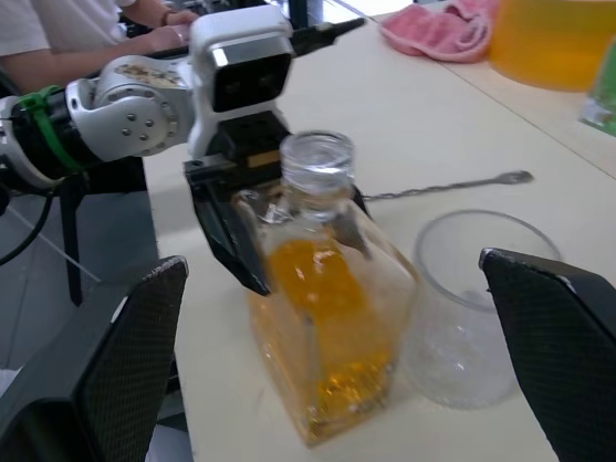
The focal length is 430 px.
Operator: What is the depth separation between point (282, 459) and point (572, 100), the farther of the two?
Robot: 26.3 cm.
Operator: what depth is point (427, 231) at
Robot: 21.5 cm.
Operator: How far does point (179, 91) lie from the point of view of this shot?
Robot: 27.7 cm.
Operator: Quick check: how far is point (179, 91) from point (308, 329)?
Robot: 18.5 cm.
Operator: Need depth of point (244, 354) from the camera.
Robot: 27.4 cm.
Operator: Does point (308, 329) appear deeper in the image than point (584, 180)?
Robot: No.
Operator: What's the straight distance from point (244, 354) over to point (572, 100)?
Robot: 45.8 cm.
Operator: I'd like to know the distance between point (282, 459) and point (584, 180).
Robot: 34.4 cm.
